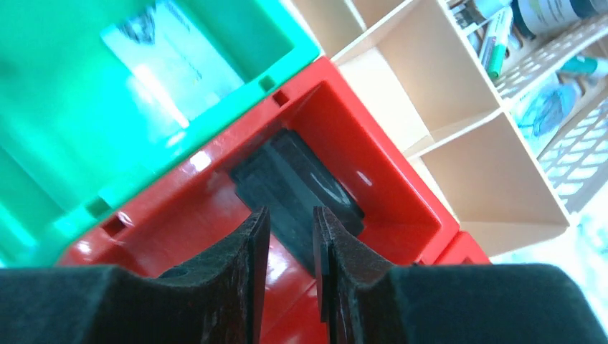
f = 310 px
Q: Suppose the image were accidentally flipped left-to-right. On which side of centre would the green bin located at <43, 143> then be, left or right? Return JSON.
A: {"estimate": "right"}
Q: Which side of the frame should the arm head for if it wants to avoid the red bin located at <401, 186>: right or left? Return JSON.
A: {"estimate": "left"}
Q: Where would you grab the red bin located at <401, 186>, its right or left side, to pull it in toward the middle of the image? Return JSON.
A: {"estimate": "left"}
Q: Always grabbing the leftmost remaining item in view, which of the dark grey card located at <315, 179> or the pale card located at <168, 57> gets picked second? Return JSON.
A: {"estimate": "the dark grey card"}
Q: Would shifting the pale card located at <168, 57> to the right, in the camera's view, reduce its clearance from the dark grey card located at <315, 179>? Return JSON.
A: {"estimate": "yes"}
